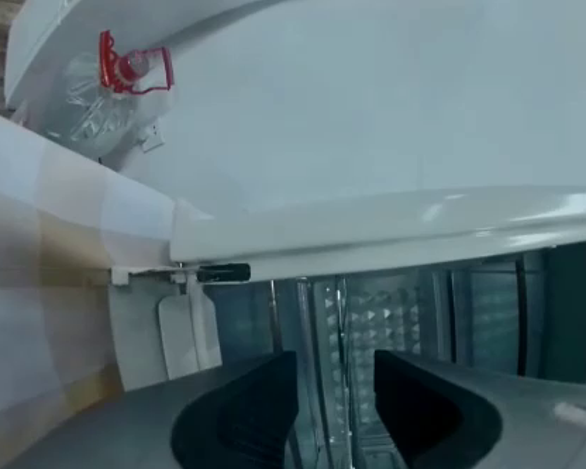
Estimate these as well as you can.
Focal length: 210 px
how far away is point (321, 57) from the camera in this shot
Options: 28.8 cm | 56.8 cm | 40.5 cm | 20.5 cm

40.5 cm

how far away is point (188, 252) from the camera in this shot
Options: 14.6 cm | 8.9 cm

8.9 cm

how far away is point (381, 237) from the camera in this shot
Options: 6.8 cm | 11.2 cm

6.8 cm

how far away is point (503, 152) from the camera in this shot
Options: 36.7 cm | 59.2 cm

36.7 cm

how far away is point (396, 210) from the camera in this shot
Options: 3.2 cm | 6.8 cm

6.8 cm

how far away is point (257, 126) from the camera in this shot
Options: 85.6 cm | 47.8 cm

47.8 cm

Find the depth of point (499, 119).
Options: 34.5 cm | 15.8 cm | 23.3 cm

34.5 cm

